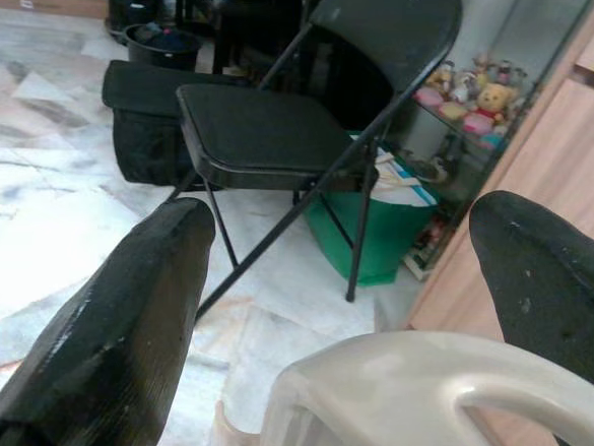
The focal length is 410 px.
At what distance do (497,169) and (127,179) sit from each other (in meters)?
1.000

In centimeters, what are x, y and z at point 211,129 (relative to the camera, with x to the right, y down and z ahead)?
(-16.6, -18.3, 79.4)

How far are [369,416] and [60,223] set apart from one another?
3.799 ft

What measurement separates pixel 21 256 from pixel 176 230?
106.0 cm

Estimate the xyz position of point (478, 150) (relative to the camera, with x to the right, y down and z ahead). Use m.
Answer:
(0.445, -0.177, 0.998)

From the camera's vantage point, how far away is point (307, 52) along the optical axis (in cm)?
107.3

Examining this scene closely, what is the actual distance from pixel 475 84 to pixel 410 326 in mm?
698

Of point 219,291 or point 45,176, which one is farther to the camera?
point 45,176

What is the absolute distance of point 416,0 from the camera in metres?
0.757

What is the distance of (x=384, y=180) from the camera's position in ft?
3.640

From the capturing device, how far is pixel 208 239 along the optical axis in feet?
0.321

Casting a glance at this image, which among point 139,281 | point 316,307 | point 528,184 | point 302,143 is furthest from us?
point 316,307

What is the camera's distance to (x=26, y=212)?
1.040 metres

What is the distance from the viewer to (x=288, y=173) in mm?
753

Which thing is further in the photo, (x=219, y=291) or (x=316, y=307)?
(x=316, y=307)

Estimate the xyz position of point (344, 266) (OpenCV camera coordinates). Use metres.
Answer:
(0.129, 0.117, 1.109)

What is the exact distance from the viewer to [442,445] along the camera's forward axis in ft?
0.194

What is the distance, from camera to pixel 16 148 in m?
1.222

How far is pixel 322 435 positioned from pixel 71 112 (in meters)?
1.654

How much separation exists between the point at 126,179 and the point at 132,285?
1.265 m

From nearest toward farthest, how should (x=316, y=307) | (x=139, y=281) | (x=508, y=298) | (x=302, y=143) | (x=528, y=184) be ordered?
1. (x=139, y=281)
2. (x=508, y=298)
3. (x=528, y=184)
4. (x=302, y=143)
5. (x=316, y=307)

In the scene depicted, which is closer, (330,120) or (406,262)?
(330,120)

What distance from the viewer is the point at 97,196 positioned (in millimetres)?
1146
